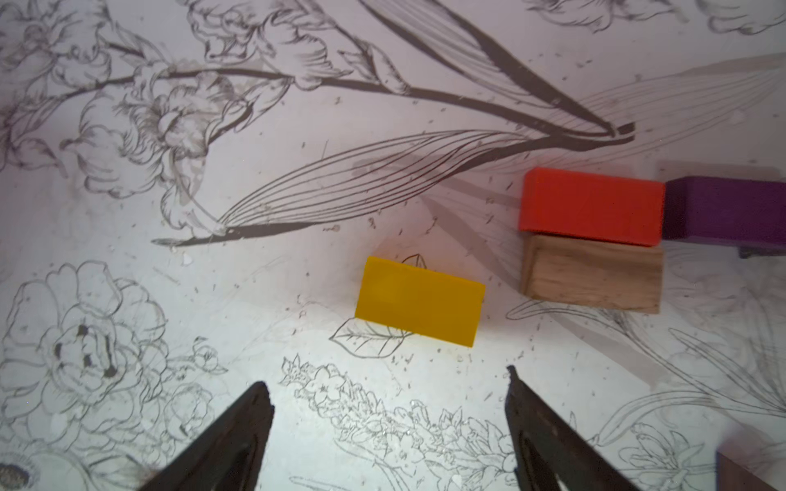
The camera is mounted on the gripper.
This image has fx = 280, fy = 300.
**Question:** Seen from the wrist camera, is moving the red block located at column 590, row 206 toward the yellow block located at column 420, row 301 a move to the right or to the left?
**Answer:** left

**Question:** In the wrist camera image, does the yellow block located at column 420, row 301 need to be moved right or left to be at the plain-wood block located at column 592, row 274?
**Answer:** right

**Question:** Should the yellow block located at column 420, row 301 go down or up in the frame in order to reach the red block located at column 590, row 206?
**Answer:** up

